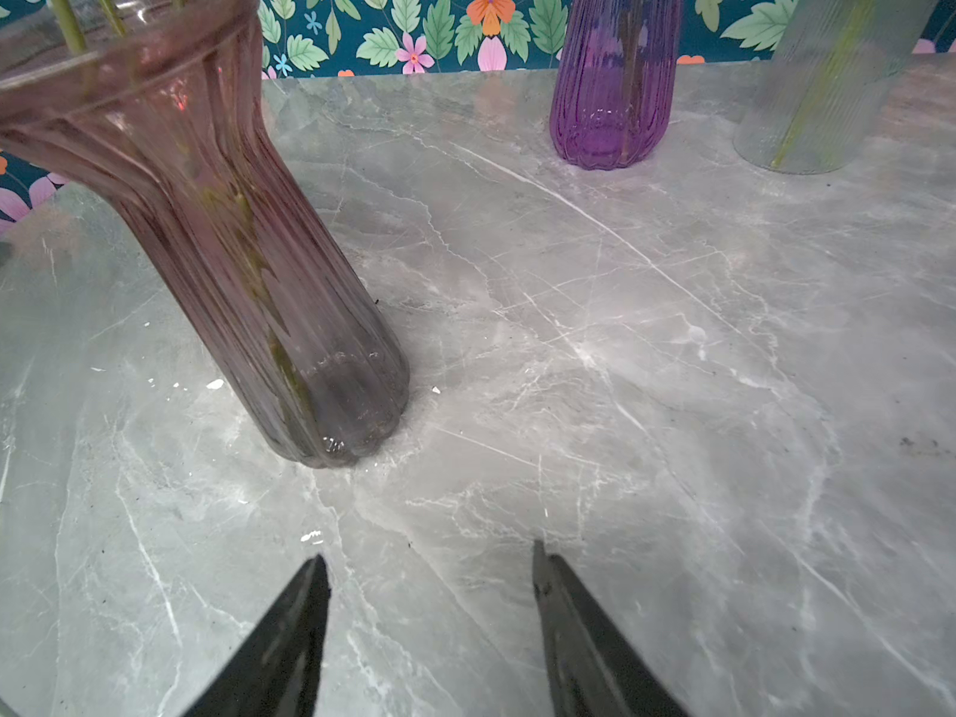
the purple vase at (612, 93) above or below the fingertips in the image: above
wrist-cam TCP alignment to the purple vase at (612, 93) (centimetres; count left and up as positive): (-16.1, 11.3)
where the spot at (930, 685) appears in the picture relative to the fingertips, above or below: below
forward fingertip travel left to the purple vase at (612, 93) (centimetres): 34.0
